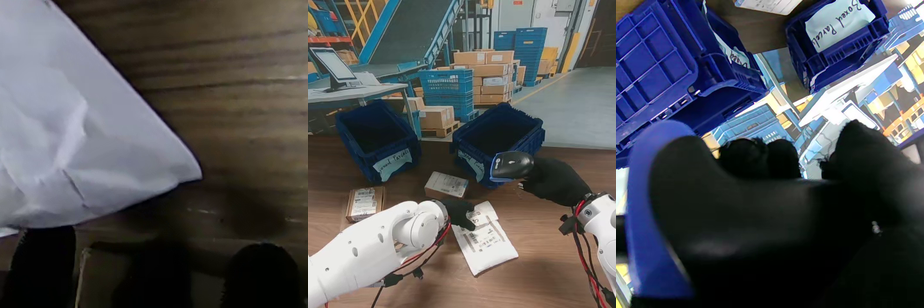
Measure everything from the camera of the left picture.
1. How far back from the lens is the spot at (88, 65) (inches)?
4.4 in.
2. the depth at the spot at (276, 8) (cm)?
10.0 cm.
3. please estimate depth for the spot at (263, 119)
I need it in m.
0.122 m.
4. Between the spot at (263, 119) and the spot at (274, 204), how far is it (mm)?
33 mm.
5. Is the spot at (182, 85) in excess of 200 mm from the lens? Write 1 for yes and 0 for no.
0
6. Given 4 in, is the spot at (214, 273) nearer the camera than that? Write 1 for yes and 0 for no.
0
